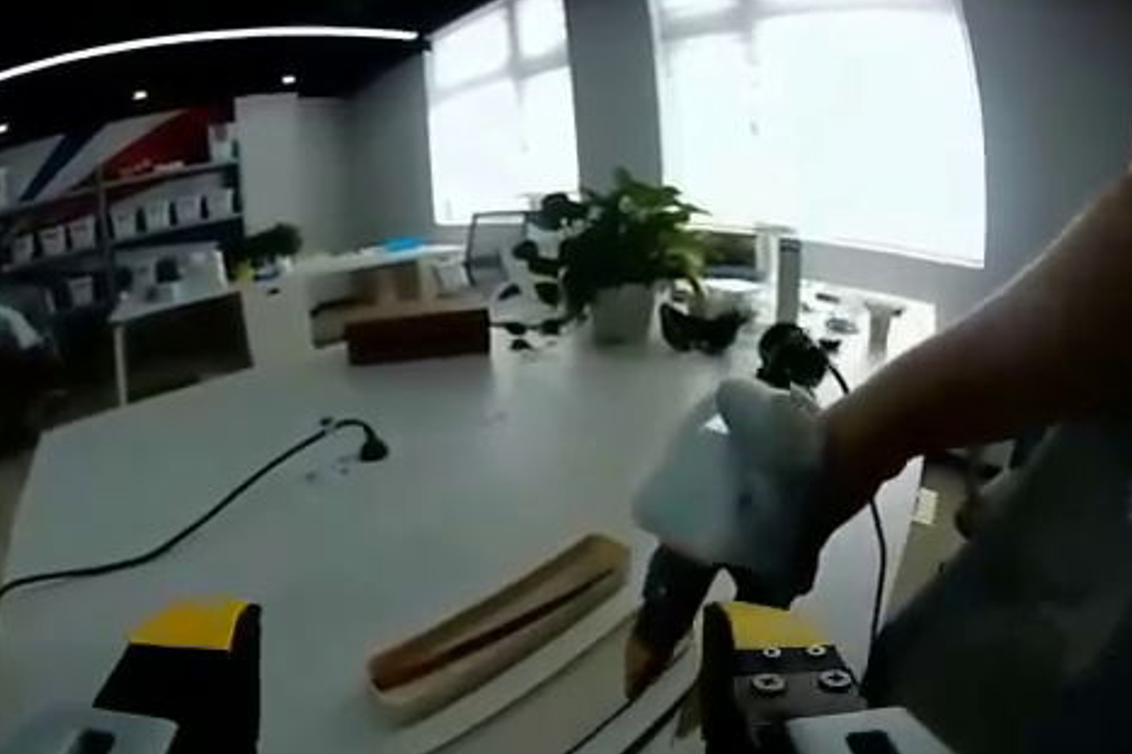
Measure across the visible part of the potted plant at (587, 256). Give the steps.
Actual size ≈ 38.2 cm
Edge pixels: (519, 256), (699, 256)
Size in pixels = 699 - 519 = 180 px
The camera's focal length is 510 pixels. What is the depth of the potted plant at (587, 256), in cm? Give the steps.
Depth = focal length × actual size / size in pixels = 510 × 38.2 / 180 = 108.2 cm
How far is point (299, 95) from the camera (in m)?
5.30
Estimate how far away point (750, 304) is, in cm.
113.4
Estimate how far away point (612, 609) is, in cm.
37.6
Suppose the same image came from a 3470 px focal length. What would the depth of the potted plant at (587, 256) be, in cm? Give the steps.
Depth = focal length × actual size / size in pixels = 3470 × 38.2 / 180 = 736.4 cm
